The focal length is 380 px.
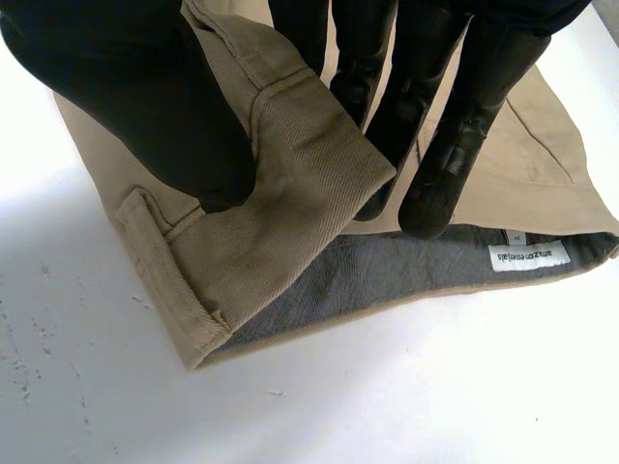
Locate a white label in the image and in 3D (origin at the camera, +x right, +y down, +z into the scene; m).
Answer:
(527, 255), at (0.145, 0.018, 0.248)

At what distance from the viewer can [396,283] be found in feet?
0.647

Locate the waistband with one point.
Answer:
[291,193]

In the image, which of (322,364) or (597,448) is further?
(597,448)

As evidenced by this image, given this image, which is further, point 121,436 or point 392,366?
point 392,366

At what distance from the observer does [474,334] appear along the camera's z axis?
213mm

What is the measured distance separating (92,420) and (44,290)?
49 millimetres

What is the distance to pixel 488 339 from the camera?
0.217 meters

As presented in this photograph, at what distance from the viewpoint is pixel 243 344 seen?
0.513 feet

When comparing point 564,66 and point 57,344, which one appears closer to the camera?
point 57,344

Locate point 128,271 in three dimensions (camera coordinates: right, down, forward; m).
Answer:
(-0.070, 0.017, 0.150)

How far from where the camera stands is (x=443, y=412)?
18.6 centimetres

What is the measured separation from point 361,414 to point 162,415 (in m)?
0.084

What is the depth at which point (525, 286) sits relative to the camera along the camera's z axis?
0.807 ft

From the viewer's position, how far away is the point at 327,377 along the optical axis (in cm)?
16.7

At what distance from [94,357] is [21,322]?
2.7 cm

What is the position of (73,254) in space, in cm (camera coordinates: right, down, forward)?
(-8.9, 1.0, 14.4)

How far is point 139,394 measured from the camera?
0.450 ft

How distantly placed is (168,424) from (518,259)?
8.69 inches
